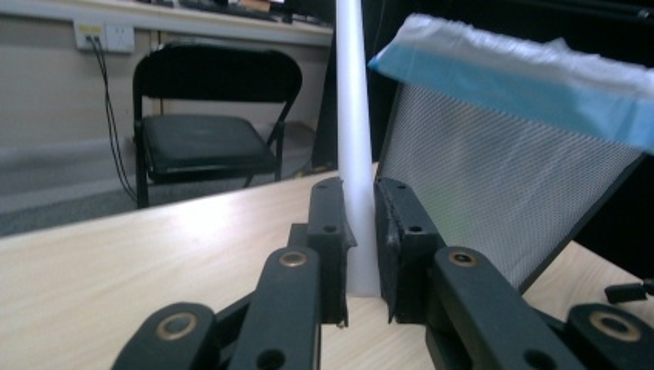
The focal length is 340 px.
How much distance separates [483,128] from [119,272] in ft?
1.159

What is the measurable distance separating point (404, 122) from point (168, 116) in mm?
1114

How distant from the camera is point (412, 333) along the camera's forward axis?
0.334 m

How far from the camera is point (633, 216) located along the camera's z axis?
101.8 centimetres

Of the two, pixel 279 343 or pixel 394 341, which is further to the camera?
pixel 394 341

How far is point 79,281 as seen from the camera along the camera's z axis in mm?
306

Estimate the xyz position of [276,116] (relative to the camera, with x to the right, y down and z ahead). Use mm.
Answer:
(-275, -386, 1893)

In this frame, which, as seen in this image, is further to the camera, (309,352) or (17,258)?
(17,258)

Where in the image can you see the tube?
[353,137]

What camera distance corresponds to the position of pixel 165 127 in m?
1.122

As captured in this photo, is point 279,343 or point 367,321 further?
point 367,321

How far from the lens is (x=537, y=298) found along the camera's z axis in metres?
0.420

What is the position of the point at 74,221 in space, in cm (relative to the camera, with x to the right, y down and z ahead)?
(-94.7, 13.9, 125.0)

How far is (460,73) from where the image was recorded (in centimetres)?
22.3

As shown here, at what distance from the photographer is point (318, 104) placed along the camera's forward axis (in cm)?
208.0

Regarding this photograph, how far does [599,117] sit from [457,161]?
0.104 meters

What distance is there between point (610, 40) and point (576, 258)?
875 millimetres

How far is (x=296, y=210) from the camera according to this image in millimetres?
473
